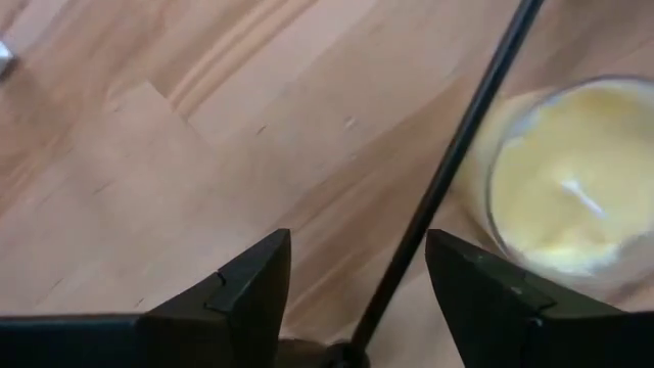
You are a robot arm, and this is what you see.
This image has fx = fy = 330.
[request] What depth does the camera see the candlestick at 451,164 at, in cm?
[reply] It's about 12.1 centimetres away.
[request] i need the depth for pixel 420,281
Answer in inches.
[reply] Roughly 5.2 inches from the viewpoint.
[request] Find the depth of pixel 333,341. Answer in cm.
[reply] 14.3 centimetres or so.
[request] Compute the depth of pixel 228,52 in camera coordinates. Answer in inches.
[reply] The depth is 4.8 inches.
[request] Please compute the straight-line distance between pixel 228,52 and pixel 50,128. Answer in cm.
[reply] 8.4 centimetres or so.
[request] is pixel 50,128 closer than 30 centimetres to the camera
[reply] Yes.
